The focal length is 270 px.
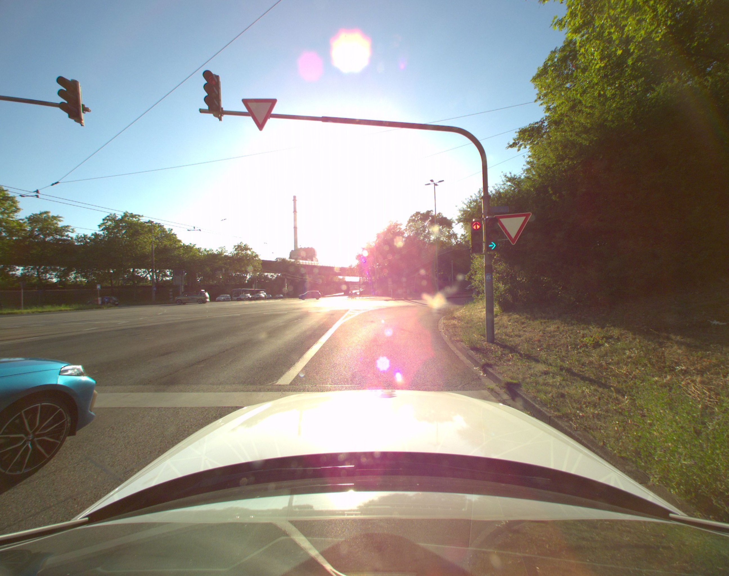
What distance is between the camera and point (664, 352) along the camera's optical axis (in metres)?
4.21

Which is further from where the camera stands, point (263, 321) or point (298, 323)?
point (263, 321)

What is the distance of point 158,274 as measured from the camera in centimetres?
5599

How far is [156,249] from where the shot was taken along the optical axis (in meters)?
56.4

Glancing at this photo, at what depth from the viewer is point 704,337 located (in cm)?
414

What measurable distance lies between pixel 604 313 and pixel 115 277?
7116 centimetres

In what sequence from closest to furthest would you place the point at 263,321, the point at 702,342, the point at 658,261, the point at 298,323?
the point at 702,342, the point at 658,261, the point at 298,323, the point at 263,321

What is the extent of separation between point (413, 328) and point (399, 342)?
2665mm

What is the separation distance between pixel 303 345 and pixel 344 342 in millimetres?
1111

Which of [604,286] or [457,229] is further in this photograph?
[457,229]

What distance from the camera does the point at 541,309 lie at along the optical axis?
857 cm

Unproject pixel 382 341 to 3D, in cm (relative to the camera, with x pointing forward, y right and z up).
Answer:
(761, 35, -153)

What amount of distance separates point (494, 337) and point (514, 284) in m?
3.58

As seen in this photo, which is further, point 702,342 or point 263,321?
point 263,321

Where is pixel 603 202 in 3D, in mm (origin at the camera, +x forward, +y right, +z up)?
(6584, 5640, 1993)

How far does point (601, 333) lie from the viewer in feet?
17.9

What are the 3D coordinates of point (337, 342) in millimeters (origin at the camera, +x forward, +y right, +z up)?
(7659, -911, -1562)

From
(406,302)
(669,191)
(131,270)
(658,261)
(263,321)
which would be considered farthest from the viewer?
(131,270)

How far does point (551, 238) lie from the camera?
8.01 metres

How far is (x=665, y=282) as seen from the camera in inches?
228

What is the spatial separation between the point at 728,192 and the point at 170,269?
7205 centimetres

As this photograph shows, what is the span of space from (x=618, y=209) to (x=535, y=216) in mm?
1958

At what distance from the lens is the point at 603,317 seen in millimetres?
6130
